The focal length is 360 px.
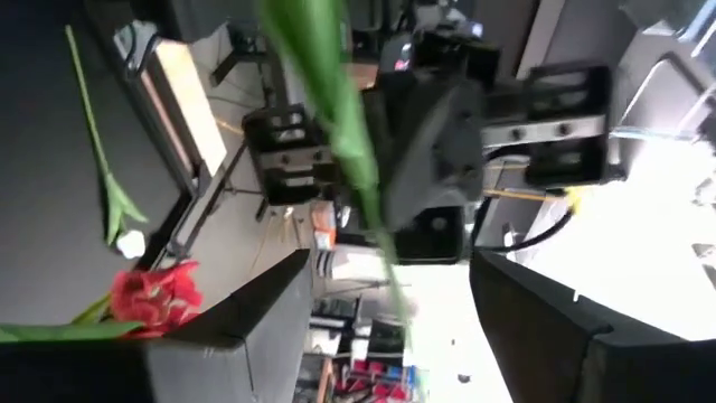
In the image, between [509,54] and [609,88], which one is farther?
[509,54]

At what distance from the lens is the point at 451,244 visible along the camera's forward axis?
20.4cm

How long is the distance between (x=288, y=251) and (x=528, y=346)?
4531 mm

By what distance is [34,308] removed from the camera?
44.8cm

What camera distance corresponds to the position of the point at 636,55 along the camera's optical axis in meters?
2.657

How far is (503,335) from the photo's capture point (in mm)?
85

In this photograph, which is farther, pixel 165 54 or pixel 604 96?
pixel 165 54

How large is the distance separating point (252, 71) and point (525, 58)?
2326mm

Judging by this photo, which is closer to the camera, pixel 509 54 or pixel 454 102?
pixel 454 102

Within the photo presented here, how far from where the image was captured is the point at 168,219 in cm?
70.1

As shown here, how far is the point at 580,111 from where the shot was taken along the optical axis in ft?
0.517

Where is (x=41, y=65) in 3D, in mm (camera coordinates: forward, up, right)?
(431, 163, -387)

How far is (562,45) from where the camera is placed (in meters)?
3.010

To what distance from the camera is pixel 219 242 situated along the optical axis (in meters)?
2.732

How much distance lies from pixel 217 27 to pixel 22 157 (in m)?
0.279

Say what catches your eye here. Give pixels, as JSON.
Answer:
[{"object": "green stem", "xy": [335, 123]}]

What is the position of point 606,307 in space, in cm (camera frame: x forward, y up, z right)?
(7.0, -2.0, 4.7)

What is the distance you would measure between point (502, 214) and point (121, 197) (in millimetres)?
3848
